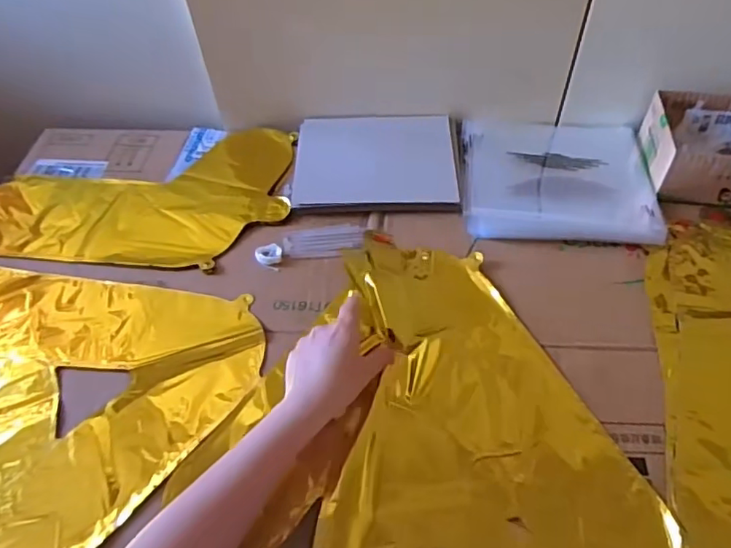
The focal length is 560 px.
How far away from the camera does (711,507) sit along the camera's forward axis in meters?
0.447

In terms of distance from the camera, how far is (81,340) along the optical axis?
56.7 centimetres

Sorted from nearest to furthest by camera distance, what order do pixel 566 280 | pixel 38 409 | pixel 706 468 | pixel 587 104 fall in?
pixel 706 468, pixel 38 409, pixel 566 280, pixel 587 104

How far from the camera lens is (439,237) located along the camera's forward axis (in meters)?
0.639

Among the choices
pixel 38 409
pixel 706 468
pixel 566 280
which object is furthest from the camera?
pixel 566 280

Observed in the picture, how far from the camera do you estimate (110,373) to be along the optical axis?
1.772 feet

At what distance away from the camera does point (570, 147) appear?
0.759 meters

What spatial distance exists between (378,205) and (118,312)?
315 mm

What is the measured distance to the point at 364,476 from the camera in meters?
0.470

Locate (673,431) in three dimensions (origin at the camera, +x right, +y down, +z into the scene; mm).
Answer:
(272, 139, 488)

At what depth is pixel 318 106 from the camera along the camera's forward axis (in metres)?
0.762

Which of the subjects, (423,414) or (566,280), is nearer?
(423,414)

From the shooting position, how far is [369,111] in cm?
77.4

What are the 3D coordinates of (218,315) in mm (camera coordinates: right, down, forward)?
(-152, 43, 578)

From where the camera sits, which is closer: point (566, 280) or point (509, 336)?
point (509, 336)

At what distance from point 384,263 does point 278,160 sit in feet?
0.737

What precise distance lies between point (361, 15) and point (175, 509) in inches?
22.93

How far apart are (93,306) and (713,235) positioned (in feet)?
2.222

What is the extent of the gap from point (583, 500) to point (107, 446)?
412 mm

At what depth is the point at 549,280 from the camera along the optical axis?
60.1 cm

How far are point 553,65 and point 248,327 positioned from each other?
1.622 ft

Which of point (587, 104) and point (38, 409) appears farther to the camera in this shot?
point (587, 104)

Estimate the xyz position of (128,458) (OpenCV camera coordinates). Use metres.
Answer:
(-0.207, 0.162, 0.491)
